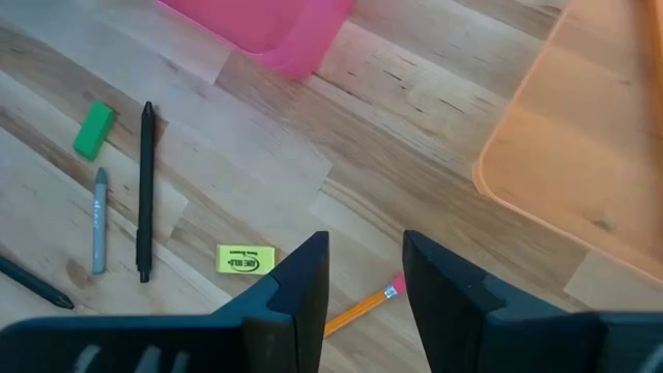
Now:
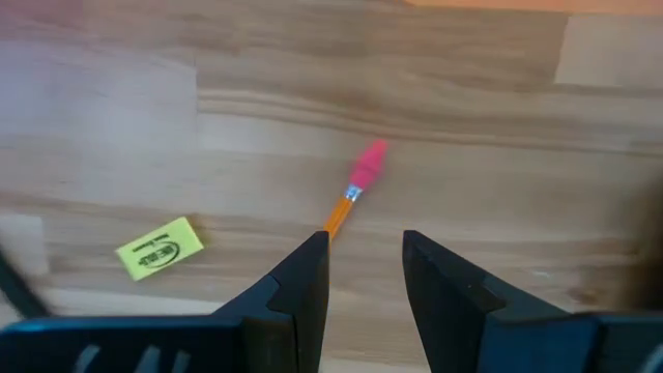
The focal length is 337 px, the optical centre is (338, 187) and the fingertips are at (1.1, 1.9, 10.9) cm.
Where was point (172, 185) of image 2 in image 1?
[277, 224]
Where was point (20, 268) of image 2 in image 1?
[155, 224]
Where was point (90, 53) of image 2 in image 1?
[279, 128]
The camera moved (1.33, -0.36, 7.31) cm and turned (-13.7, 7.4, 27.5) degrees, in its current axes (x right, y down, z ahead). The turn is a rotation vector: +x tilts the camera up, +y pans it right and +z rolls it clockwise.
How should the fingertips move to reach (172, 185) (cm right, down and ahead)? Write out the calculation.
Same point in image 1: (277, 224)
Lens distortion: small
With the camera's turn undone = (277, 224) rotated by (13.7, -7.4, -27.5) degrees = (238, 181)
Parallax in x = 238 − 172 = 66 px
Pixels from centre = 238 − 338 = -100 px
Depth = (focal length × move right − pixels from centre × move ahead) ÷ parallax = (337 × 1.33 − (-100) × 7.31) ÷ 66 = (448.21 − (-731)) ÷ 66 = 1179.21 ÷ 66 = 17.9 cm
Right of the camera = (x − centre x) × depth ÷ focal length = (172 − 338) × 17.9 ÷ 337 = -8.8 cm
Down from the camera = (y − centre y) × depth ÷ focal length = (185 − 187) × 17.9 ÷ 337 = -0.1 cm
From the fingertips = (right, down, depth) − fingertips = (-8.8, -0.1, 17.9) − (1.1, 1.9, 10.9) = (-9.9, -2.0, 7.0) cm
Between the fingers? no
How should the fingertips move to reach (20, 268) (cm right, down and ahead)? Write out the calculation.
Same point in image 1: (155, 224)
Lens distortion: small
With the camera's turn undone = (155, 224) rotated by (13.7, -7.4, -27.5) degrees = (124, 241)
Parallax in x = 124 − 20 = 104 px
Pixels from centre = 124 − 338 = -214 px
Depth = (focal length × move right − pixels from centre × move ahead) ÷ parallax = (337 × 1.33 − (-214) × 7.31) ÷ 104 = (448.21 − (-1564.34)) ÷ 104 = 2012.55 ÷ 104 = 19.4 cm
Right of the camera ≈ -18.6 cm
Down from the camera ≈ 4.7 cm
From the fingertips = (right, down, depth) − fingertips = (-18.6, 4.7, 19.4) − (1.1, 1.9, 10.9) = (-19.7, 2.8, 8.5) cm
Between the fingers? no
